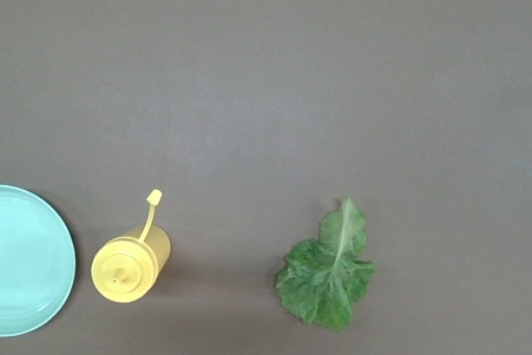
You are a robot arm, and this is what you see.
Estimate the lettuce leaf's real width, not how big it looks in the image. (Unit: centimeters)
About 13.5 cm
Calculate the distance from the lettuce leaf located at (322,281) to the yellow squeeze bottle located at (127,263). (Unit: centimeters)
About 27.5 cm
